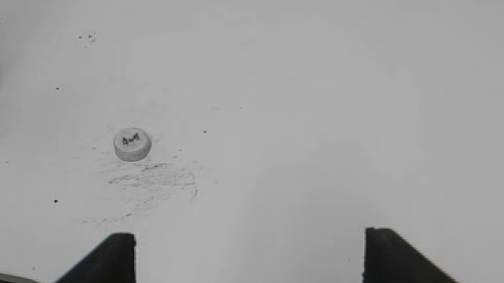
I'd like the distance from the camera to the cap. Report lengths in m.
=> 0.417 metres
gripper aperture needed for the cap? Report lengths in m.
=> 0.031 metres
